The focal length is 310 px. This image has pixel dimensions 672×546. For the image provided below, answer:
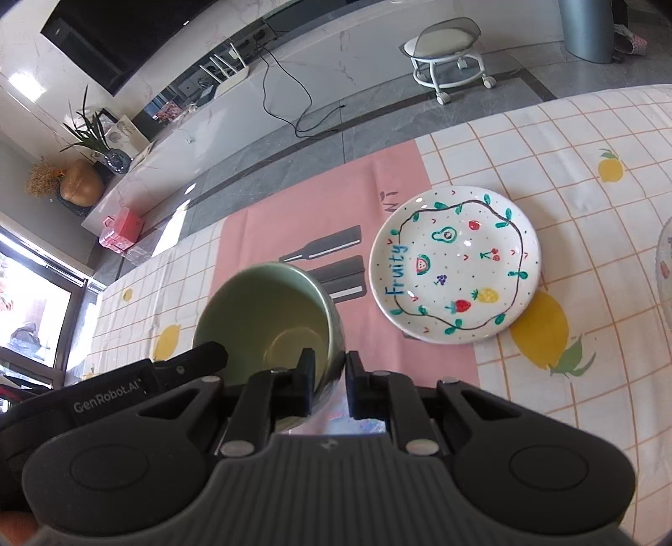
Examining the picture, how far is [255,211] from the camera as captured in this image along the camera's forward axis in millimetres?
408

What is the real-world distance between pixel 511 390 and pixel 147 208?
2019 mm

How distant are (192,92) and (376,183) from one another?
58.42 inches

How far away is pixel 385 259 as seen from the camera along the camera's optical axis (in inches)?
10.55

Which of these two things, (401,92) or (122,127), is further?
(122,127)

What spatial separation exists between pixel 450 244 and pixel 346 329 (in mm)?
114

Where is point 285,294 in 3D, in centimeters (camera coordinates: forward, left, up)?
(16.8, 2.4, -0.6)

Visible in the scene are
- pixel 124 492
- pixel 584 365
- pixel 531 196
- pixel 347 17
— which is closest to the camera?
pixel 124 492

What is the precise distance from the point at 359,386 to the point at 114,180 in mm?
2109

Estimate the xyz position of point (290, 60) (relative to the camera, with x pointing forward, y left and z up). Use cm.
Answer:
(99.6, 15.7, 86.6)

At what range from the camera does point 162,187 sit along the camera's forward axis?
61.05 inches

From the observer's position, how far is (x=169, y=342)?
384mm

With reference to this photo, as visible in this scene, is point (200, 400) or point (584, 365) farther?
point (584, 365)

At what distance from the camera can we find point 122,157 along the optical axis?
4.667ft

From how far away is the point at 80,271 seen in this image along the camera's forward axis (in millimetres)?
1848

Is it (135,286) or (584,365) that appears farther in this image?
(135,286)

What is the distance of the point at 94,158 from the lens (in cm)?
151.3

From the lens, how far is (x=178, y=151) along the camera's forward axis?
1.365 m

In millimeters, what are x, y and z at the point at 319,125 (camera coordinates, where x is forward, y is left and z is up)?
(1154, 46, 634)

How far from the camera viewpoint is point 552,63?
728 mm

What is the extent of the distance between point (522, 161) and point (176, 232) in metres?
1.454

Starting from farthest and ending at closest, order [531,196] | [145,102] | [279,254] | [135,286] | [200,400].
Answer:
1. [145,102]
2. [135,286]
3. [279,254]
4. [531,196]
5. [200,400]

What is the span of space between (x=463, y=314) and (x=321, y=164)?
92.7 centimetres
